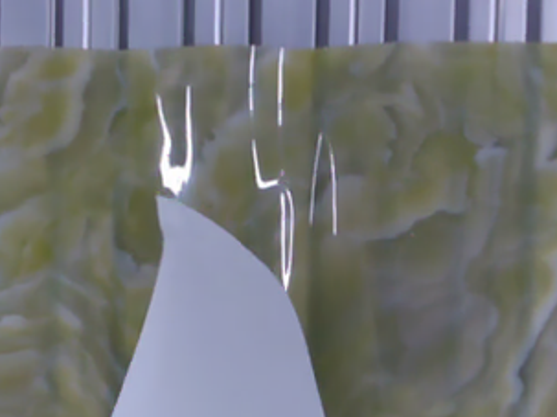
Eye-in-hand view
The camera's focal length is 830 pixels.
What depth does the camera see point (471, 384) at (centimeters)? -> From where the picture was taken, point (471, 384) is about 46.1 centimeters away.
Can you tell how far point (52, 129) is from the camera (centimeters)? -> Point (52, 129) lies at roughly 50.8 centimeters from the camera.
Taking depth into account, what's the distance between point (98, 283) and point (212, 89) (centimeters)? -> A straight line from point (98, 283) to point (212, 89) would be 13.4 centimeters long.
